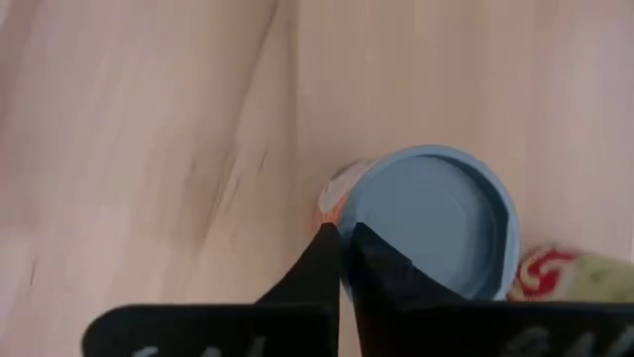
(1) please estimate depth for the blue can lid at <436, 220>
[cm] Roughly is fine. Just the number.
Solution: 11
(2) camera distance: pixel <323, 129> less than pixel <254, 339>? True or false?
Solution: False
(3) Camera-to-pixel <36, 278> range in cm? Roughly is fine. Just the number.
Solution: 18
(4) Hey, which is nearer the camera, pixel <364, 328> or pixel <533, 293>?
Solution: pixel <364, 328>
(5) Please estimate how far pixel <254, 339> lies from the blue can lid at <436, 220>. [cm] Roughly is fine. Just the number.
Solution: 9
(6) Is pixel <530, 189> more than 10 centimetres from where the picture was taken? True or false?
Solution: True
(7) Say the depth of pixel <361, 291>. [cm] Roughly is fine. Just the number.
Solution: 8
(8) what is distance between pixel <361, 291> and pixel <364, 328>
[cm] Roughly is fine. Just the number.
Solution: 1
